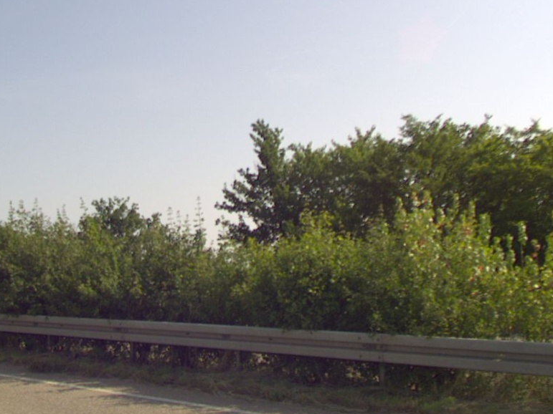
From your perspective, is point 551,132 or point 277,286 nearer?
point 277,286

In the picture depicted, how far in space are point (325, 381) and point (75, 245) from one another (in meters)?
5.45

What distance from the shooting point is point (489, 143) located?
27.8m

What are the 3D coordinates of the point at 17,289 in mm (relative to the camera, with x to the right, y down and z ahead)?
(-4226, 1307, 11179)

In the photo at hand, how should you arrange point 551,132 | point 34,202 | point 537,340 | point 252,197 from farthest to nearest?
point 252,197
point 551,132
point 34,202
point 537,340

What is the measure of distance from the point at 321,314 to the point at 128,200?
38999 millimetres

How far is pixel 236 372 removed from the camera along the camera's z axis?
30.5 feet

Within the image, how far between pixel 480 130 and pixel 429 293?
2748 cm

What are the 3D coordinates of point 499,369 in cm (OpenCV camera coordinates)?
(210, 153, 729)

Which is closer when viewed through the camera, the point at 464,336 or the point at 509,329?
the point at 464,336

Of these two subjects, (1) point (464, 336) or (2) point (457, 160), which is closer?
(1) point (464, 336)

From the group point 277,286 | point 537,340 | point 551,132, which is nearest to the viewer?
point 537,340

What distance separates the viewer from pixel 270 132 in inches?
1432

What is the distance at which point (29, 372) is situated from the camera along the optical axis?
33.1ft

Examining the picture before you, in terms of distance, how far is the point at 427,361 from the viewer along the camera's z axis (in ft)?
25.2

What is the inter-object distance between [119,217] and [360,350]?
125 ft

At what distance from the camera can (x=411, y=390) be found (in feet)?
26.2

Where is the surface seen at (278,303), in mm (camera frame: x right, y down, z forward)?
(11, 1149, 8873)

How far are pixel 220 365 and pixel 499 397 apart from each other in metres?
3.82

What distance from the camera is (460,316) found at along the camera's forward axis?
25.7 ft

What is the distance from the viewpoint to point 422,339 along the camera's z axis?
25.3 feet

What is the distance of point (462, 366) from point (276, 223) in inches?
1053

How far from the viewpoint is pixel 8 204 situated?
42.3 ft
